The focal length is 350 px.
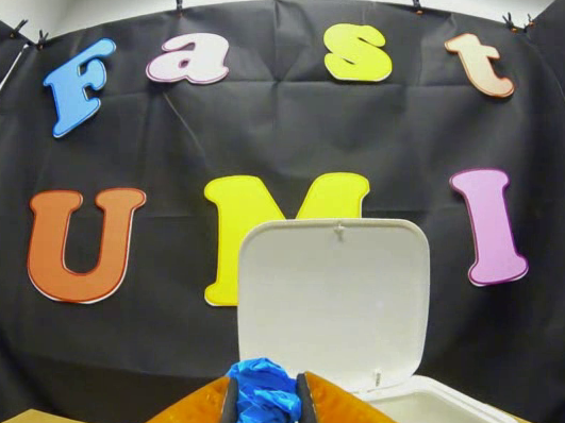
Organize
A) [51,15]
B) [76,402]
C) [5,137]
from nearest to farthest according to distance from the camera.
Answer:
[76,402] → [5,137] → [51,15]

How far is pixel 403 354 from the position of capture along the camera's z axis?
0.935 ft

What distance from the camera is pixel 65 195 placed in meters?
0.659

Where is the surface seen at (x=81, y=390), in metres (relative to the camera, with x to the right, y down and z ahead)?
(-0.414, 0.412, 0.514)

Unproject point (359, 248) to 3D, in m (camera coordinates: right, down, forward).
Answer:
(0.068, 0.036, 0.292)

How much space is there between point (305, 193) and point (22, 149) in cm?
72.3

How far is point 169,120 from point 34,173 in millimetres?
372

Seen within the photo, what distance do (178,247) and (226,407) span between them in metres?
0.564

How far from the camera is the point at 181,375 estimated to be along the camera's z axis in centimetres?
55.5

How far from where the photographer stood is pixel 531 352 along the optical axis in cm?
53.7

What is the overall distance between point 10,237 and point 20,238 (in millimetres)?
30

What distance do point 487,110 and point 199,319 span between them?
35.28 inches

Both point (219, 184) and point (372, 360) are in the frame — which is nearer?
point (372, 360)

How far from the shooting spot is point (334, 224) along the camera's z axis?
291 millimetres

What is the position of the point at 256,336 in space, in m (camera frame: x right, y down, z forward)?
(-0.022, 0.125, 0.281)

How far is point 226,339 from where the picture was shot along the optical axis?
0.590m

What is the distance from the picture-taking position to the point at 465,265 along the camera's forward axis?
0.621m

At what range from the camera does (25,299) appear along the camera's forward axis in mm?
552

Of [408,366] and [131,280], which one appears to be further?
[131,280]

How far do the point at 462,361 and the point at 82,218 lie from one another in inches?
35.53

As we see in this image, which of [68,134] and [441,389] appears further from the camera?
[68,134]

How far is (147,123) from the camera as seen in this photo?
2.398ft

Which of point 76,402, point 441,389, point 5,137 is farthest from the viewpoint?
point 5,137
